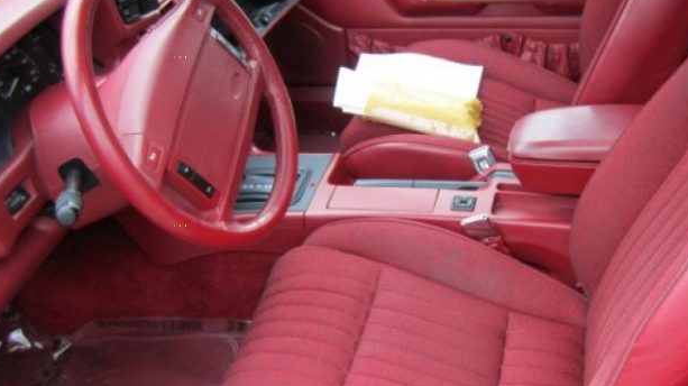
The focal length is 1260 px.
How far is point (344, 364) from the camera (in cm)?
147.8
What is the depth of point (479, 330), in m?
1.562
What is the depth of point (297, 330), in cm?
150.8
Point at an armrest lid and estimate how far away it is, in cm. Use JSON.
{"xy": [570, 132], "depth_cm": 173.4}
